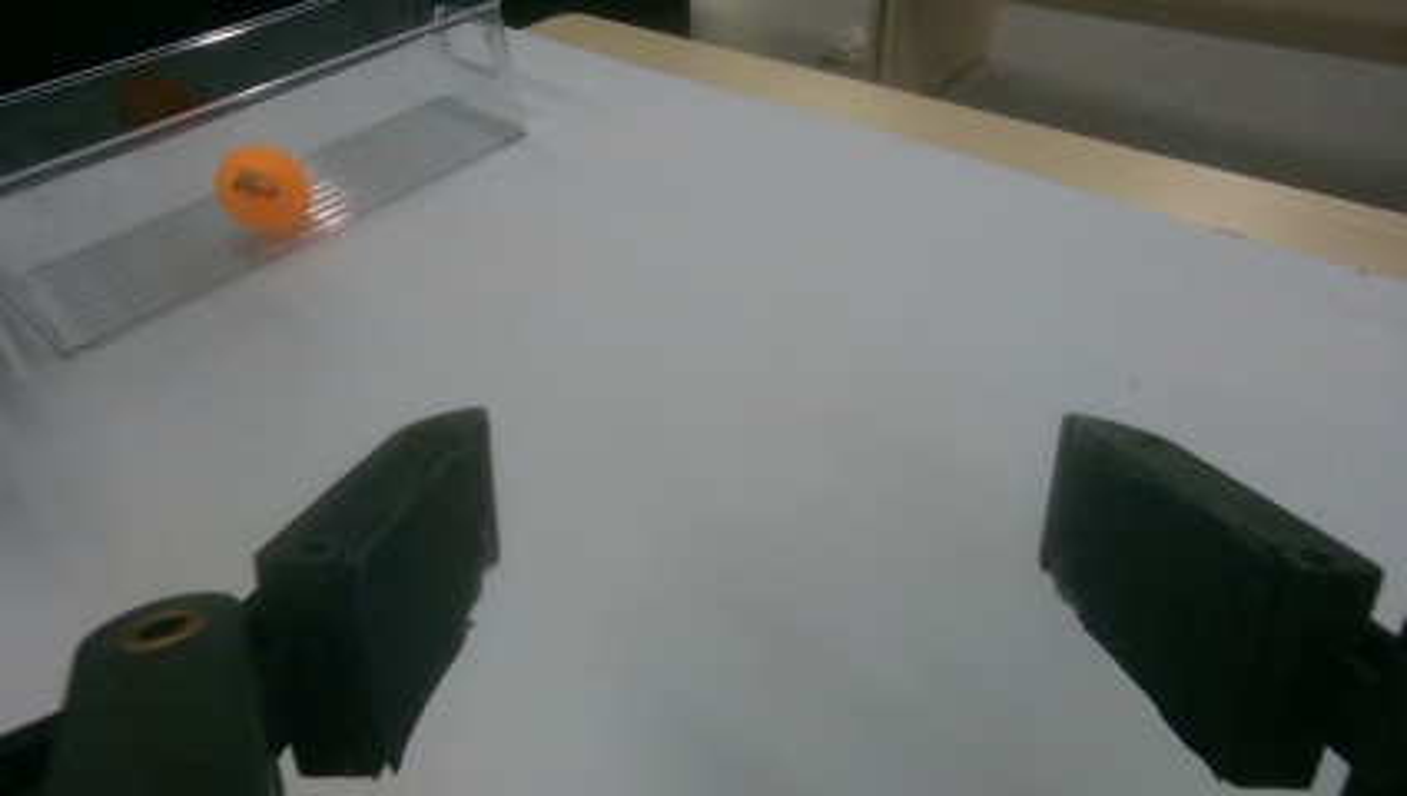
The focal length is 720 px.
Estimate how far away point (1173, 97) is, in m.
1.84
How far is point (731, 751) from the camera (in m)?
0.17
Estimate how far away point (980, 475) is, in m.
0.23
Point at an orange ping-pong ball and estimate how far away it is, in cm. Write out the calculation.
Position in the image: (260, 177)
Edge pixels: (263, 147), (263, 233)
Size in pixels = 233 - 147 = 86 px
Real size: about 4.0 cm
Depth = focal length * real size / size in pixels = 720 * 4.0 / 86 = 33.5 cm
